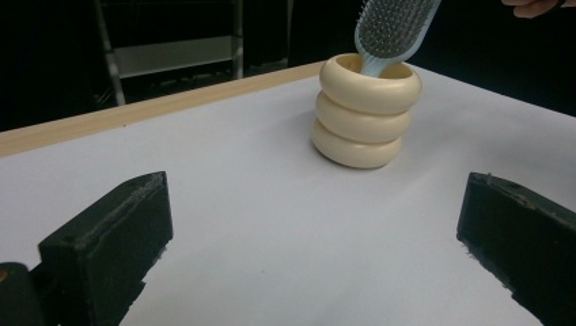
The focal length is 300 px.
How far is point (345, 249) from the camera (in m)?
0.236
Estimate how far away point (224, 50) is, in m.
1.844
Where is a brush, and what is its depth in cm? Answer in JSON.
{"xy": [394, 21], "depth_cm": 28.4}
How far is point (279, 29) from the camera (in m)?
2.320
